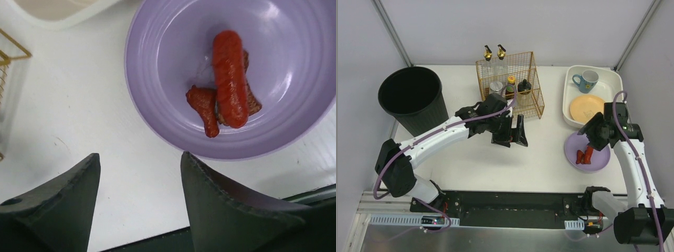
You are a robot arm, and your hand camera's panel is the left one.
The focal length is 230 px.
1. What is the Euclidean distance from the gripper fingertips to the plate at column 297, row 42?
A) 1.8 in B) 7.1 in C) 3.6 in D) 0.9 in
B
